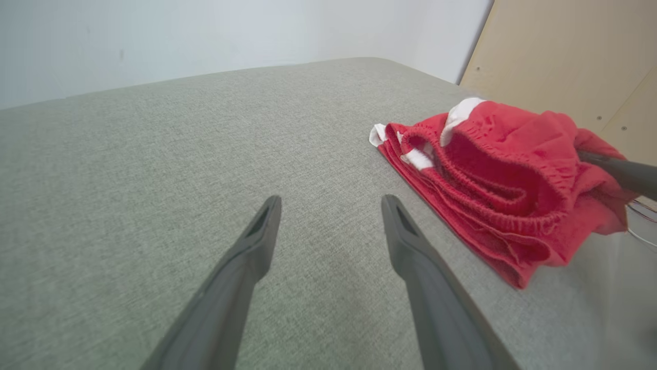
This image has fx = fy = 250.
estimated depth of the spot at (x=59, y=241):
117 mm.
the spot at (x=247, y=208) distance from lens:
151 mm.
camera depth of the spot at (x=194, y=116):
217 mm.
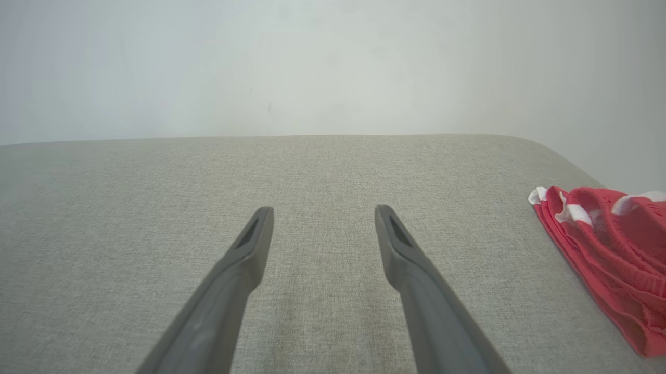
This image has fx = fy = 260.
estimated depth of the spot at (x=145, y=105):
542 mm.
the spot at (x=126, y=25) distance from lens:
461 mm.
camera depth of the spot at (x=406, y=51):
474 mm.
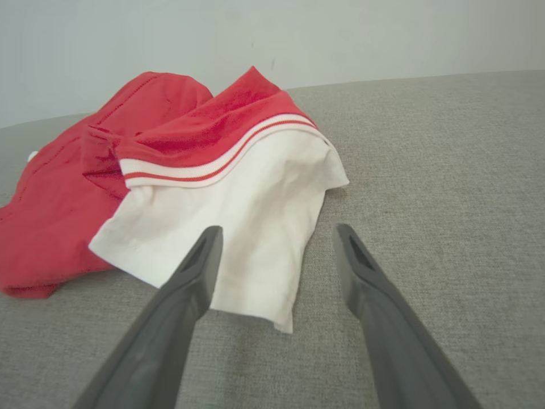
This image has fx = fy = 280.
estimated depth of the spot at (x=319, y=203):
176 mm.
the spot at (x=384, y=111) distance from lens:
272 mm.
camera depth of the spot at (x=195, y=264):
90 mm.
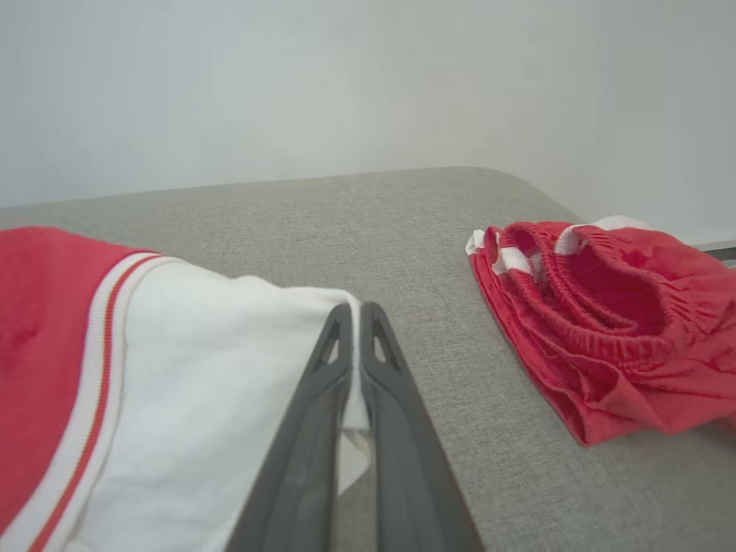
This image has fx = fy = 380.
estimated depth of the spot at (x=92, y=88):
459 mm.
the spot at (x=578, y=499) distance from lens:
135 mm.
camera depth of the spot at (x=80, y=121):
473 mm.
